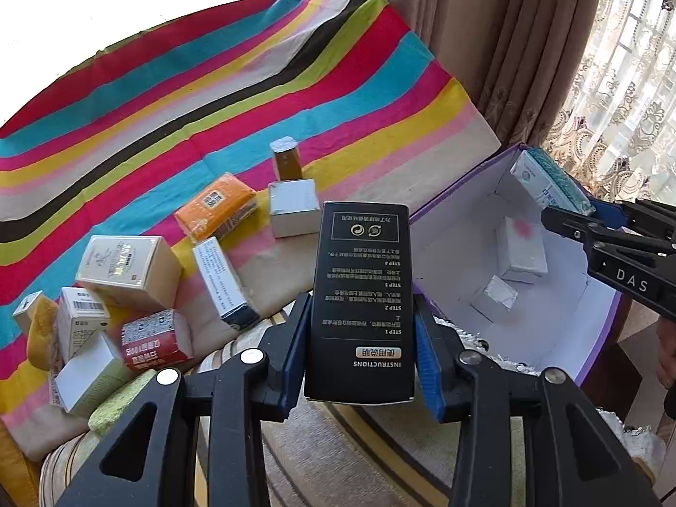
Which direction in the image, down or up, should the black box at (360, 356) be moved toward the striped cloth at (188, 101)? up
So the gripper opens to 2cm. Is the black box at (360, 356) narrow enough for it? Write 1 for yes and 0 for no. 0
Toward which side of the frame must the black box at (360, 356) be moved to get to the striped cloth at (188, 101)? Say left or right. left
